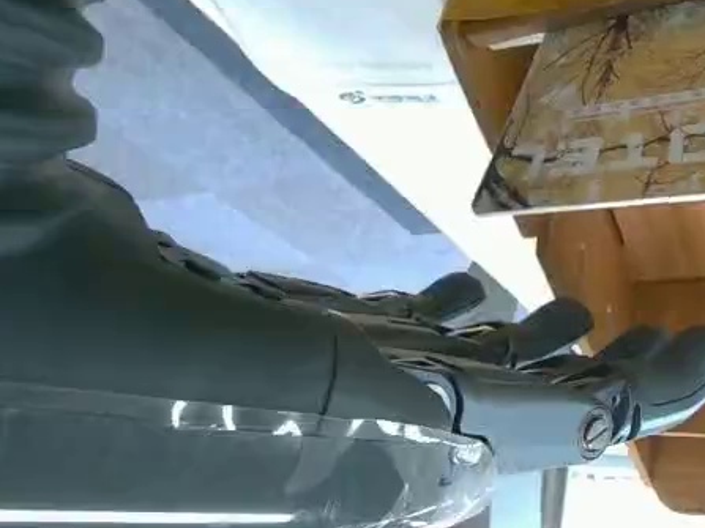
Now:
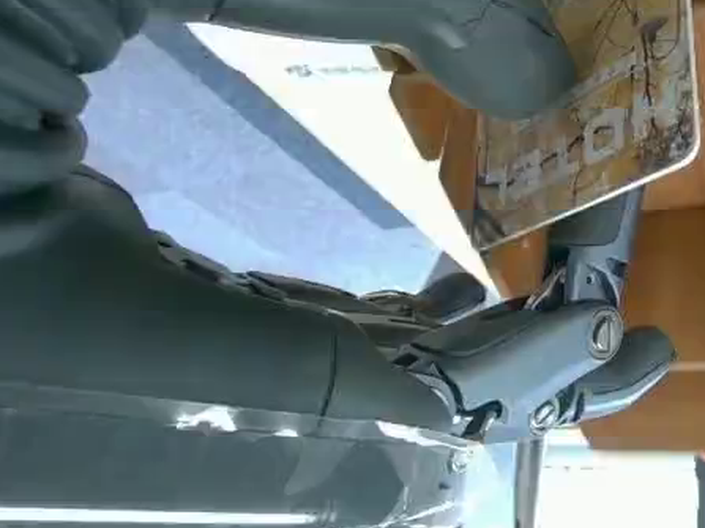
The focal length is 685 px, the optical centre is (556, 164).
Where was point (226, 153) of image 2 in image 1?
[261, 157]
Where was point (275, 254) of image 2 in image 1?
[305, 256]
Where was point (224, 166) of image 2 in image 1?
[259, 170]
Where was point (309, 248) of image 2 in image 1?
[339, 250]
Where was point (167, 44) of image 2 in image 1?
[207, 52]
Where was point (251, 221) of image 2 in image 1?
[283, 223]
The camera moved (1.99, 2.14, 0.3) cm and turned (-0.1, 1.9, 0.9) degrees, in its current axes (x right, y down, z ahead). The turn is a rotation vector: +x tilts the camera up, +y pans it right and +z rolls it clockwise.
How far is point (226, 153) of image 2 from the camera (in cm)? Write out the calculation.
Match in image 1: (261, 157)
Lens distortion: small
Corrected for the turn = (261, 157) rotated by (0.1, -1.9, -0.9) degrees = (234, 161)
Disparity in x = 234 - 226 = 8 px, too small to triangulate
Estimated depth: about 186.6 cm
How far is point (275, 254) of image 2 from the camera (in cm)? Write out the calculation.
Match in image 1: (305, 256)
Lens distortion: small
Corrected for the turn = (305, 256) rotated by (0.1, -1.9, -0.9) degrees = (280, 260)
Disparity in y = 260 - 254 = 6 px, too small to triangulate
Estimated depth: about 240.4 cm
